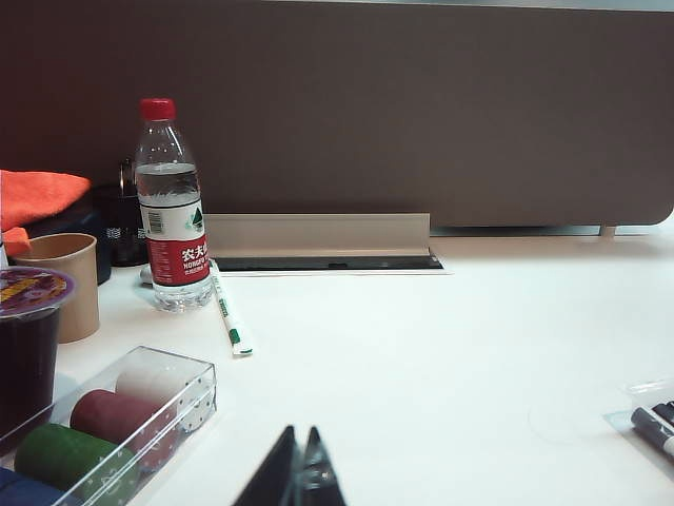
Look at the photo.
Tell me the distance from the viewpoint to point <420, 228>.
About 0.742 meters.
How far is point <420, 228> to point <136, 60>?
Estimated: 0.465 meters.
I want to know how far point <133, 405> is from point <481, 260>.
It's about 0.516 meters.
How far does point <481, 260> lie from the point of view of this shot?
That's 0.703 meters.
Estimate how far from the lens point <133, 405> is.
About 0.333 meters from the camera.
Range to point <136, 60>?
Its depth is about 0.646 meters.
Taking point <520, 452> as the reference, how far behind it is point <654, 132> in depth?
Point <654, 132> is farther by 0.380 meters.
